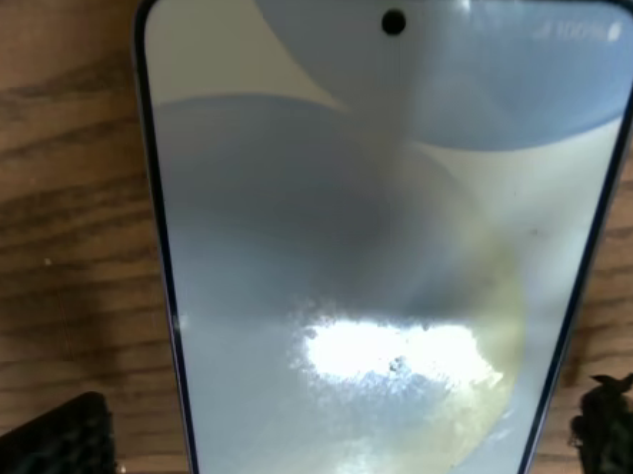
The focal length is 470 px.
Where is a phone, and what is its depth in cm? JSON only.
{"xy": [386, 133], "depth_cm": 6.9}
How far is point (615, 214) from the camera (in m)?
0.085
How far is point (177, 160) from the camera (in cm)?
7.2
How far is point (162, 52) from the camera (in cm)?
6.5
